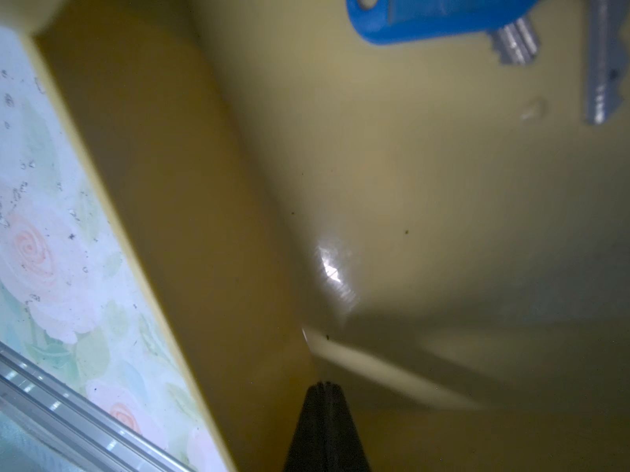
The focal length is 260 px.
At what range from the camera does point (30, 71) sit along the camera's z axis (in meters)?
0.14

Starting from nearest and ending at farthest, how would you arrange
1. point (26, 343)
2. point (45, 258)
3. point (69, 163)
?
point (69, 163), point (45, 258), point (26, 343)

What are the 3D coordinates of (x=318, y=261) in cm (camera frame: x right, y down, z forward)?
(0.2, 1.0, 10.4)

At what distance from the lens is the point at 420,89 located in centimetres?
7.5

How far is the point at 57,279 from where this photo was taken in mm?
179

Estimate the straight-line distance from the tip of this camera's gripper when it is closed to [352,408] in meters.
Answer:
0.04

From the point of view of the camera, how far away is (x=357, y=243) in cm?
9.5

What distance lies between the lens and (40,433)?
9.80 inches

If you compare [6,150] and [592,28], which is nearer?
[592,28]

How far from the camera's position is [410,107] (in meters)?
0.08

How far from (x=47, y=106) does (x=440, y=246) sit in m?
0.20

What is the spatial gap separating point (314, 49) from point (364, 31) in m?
0.01

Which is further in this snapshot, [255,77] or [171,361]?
[171,361]

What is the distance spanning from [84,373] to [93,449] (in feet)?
0.27

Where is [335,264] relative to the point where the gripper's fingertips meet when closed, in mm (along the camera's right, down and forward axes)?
(6, -43, 8)

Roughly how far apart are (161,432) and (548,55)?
0.27 meters

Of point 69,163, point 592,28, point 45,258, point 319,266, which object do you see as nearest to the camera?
point 592,28

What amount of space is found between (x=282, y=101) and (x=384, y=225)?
0.05 m

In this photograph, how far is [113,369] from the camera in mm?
185

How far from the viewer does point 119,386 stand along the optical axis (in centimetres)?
18.8

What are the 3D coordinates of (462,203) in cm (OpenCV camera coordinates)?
(4.5, -0.9, 8.1)

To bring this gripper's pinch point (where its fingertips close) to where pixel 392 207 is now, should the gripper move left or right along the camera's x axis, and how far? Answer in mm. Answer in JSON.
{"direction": "right", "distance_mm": 24}

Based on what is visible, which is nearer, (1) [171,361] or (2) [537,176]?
(2) [537,176]

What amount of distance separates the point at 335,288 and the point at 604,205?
0.273 ft

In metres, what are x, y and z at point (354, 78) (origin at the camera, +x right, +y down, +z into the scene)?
(0.012, -0.043, 0.078)

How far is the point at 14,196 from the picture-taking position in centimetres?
16.9

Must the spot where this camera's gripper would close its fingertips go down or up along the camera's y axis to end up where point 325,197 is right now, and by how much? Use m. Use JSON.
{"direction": "up", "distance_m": 0.066}
